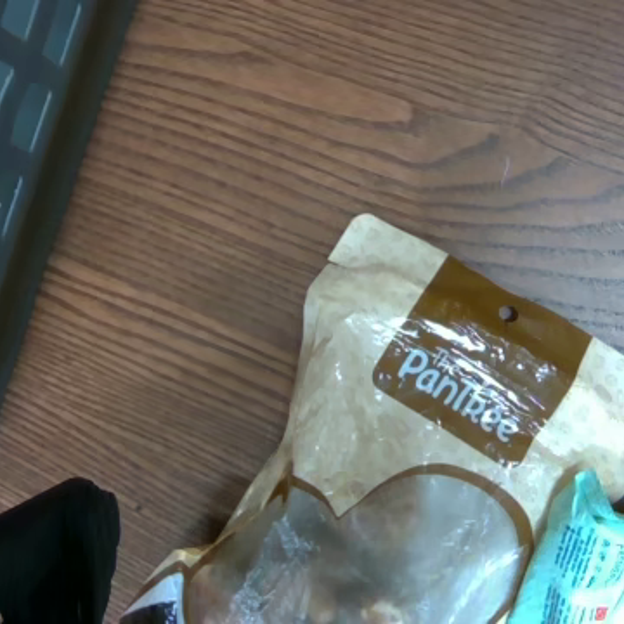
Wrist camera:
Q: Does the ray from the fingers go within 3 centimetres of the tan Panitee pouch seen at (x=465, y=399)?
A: No
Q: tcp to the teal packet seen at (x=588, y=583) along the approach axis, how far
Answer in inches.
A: Approx. 2.7 inches
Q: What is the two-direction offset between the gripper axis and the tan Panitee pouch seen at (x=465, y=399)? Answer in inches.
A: Right by 1.4 inches, then down by 2.2 inches
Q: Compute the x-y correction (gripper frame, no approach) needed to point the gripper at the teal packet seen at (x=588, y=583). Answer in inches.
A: Right by 3.1 inches, then down by 4.2 inches
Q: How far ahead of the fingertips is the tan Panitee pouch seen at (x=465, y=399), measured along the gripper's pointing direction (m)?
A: Approx. 0.114 metres
